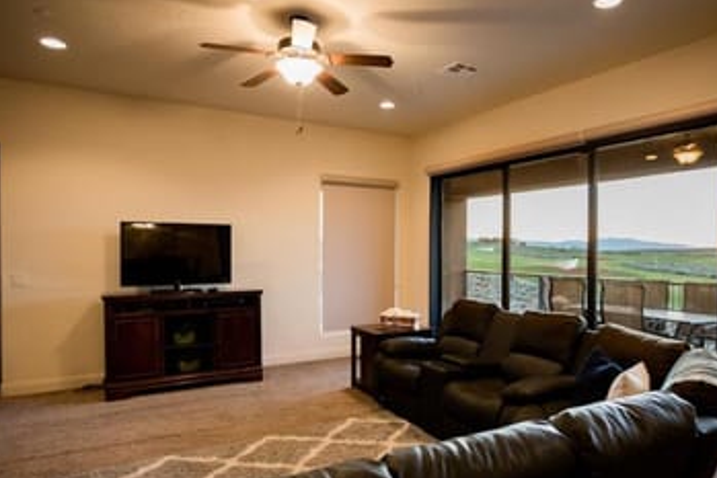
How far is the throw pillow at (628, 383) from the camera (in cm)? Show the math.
Edges: (605, 397), (651, 386)
Physical span ≈ 22.5 cm
Span in the image = √((651 − 605)² + (397 − 386)²) = 47 px
Focal length ≈ 490 px
Depth = focal length × physical span ÷ span in the image = 490 × 22.5 ÷ 47 = 234.6 cm
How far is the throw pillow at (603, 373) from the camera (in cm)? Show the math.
Edges: (610, 356), (579, 403)
Physical span ≈ 30.5 cm
Span in the image = √((610 − 579)² + (403 − 356)²) = 56 px
Depth = focal length × physical span ÷ span in the image = 490 × 30.5 ÷ 56 = 266.9 cm
